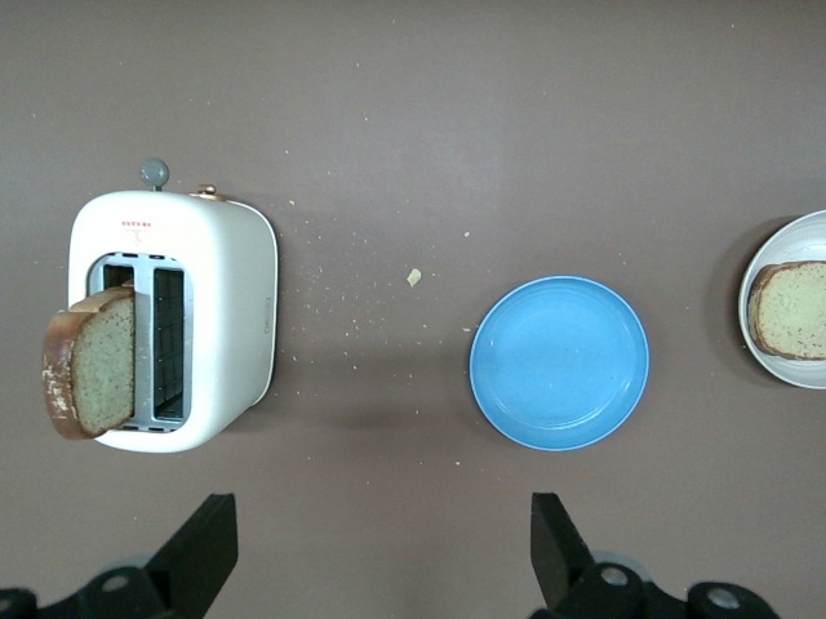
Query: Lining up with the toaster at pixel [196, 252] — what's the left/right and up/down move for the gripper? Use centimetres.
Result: Left 16.8 centimeters, then up 9.2 centimeters
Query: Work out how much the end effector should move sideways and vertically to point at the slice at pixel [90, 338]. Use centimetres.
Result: Left 22.6 centimeters, then up 2.8 centimeters
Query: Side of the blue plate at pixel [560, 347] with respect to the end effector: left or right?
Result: Right
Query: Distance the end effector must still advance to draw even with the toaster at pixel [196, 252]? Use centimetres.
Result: About 24.6 centimeters
